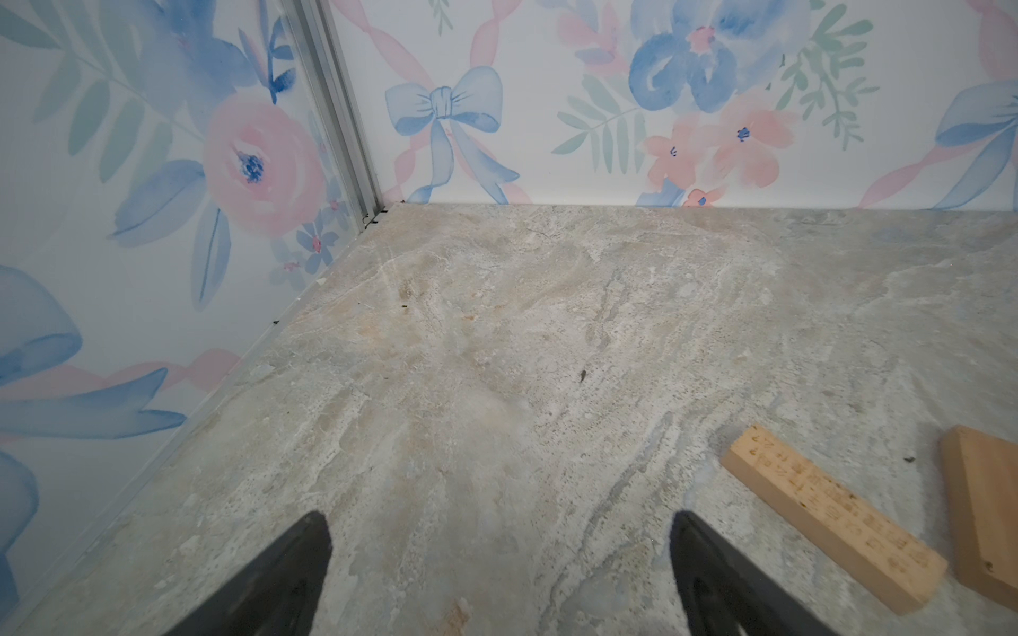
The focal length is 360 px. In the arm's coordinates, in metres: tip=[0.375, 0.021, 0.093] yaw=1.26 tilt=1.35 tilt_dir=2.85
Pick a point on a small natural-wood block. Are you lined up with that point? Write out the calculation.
Small natural-wood block: pixel (864, 541)
Spot straight below the gripper: (518, 617)
Gap right in the image ≈ 0.143 m
Gap up in the image ≈ 0.018 m
Image right, in the arm's axes = (cos(yaw), sin(yaw)) = (cos(1.26), sin(1.26)) = (0.306, 0.952)
Image up, in the arm's axes = (-sin(yaw), cos(yaw)) = (-0.952, 0.306)
Move = gap right * image right + gap up * image up = 0.143 * (0.306, 0.952) + 0.018 * (-0.952, 0.306) = (0.027, 0.142) m
Target = tip + move = (0.375, 0.021) + (0.027, 0.142) = (0.402, 0.163) m
Distance to move = sqrt(0.027^2 + 0.142^2) = 0.145 m
Lined up (within 0.02 m)? 0.145 >= 0.02, so no
